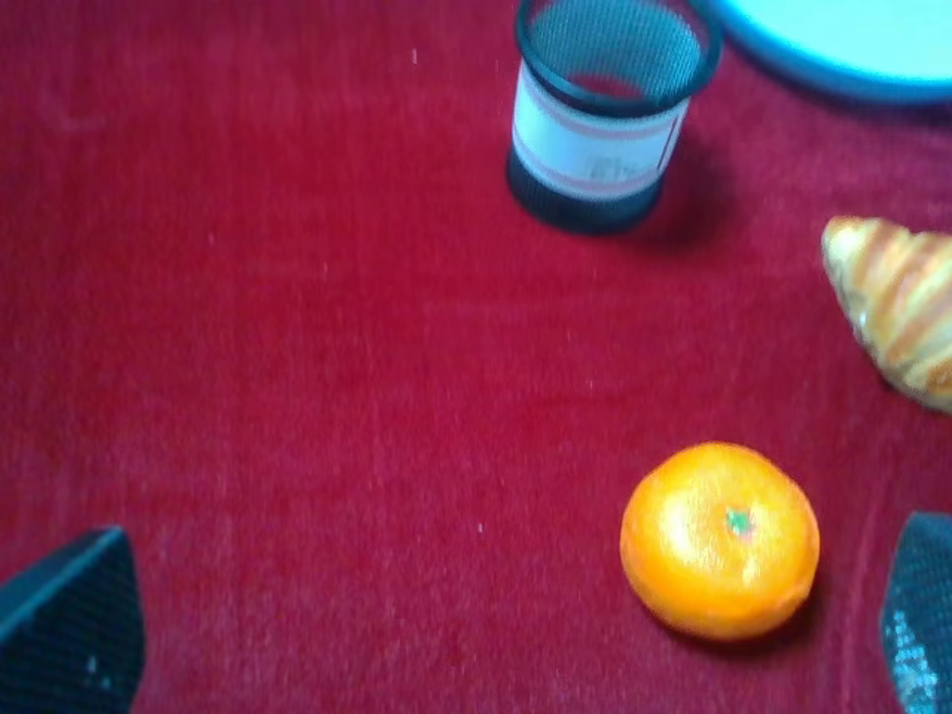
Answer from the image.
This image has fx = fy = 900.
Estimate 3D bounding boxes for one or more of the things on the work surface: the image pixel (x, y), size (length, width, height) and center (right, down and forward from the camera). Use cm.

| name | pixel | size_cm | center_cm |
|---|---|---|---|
| orange tangerine | [717, 542] | [6.7, 6.6, 5.4] | [8.9, 7.5, 34.8] |

